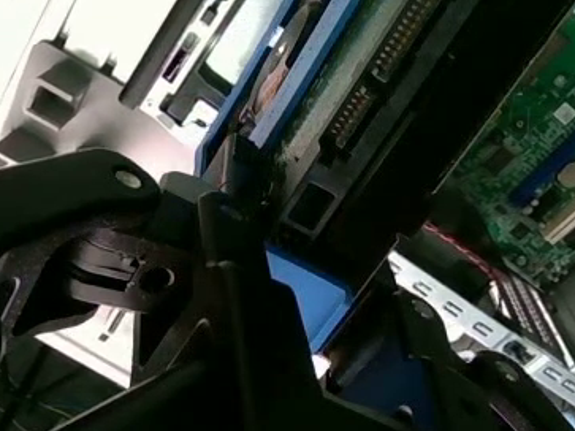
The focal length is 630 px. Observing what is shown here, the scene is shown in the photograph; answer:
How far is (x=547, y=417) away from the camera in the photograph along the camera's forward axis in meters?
0.116

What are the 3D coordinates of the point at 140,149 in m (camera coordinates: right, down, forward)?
(-0.117, -0.052, 0.491)

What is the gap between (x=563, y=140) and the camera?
0.465 metres

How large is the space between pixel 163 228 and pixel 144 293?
1.3cm

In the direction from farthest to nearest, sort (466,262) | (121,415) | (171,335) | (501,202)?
(501,202) → (466,262) → (171,335) → (121,415)

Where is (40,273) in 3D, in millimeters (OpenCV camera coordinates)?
(-39, 9, 96)

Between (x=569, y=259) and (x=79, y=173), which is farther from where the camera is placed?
(x=569, y=259)

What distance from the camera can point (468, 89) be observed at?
0.123m

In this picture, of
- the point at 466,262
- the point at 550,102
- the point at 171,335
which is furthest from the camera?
the point at 550,102

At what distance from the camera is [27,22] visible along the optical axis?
456 millimetres

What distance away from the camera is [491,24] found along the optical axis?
119 millimetres

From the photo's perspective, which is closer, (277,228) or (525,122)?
(277,228)

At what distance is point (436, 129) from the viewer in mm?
125

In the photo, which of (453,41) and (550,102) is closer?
(453,41)

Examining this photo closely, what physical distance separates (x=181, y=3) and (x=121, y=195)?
196 mm

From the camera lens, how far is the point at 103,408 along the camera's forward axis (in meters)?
0.073

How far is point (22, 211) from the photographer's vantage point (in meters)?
0.089

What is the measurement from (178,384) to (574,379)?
345 mm

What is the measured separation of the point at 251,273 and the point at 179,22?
0.212 metres

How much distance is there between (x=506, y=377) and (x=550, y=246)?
415mm

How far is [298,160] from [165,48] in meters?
0.177

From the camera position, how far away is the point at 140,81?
0.295 metres

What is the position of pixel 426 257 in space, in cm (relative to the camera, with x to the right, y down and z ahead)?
(7.5, 2.3, 34.6)
